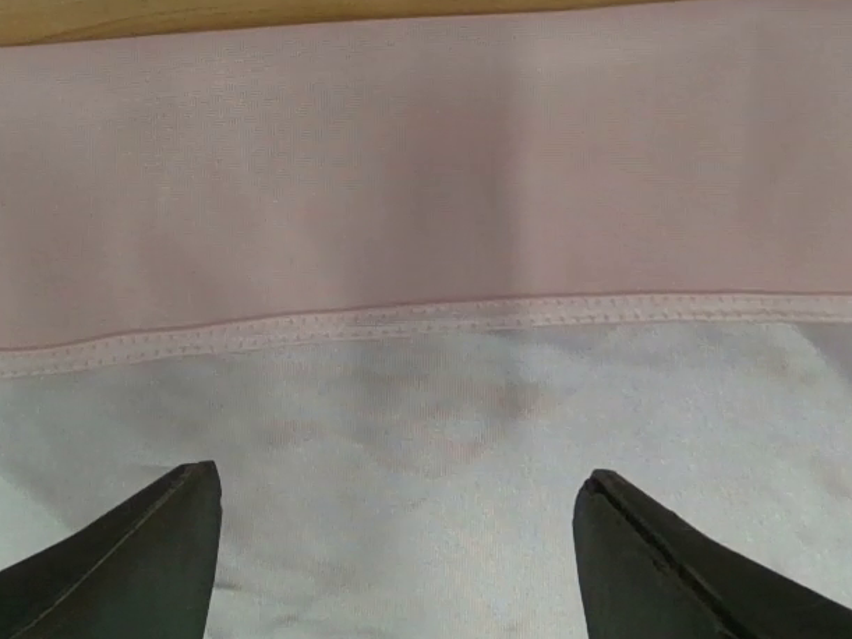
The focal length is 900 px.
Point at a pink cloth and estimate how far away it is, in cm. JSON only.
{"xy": [63, 207], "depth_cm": 21.1}
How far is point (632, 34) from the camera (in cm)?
20.1
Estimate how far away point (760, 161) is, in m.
0.208
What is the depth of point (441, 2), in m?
0.199
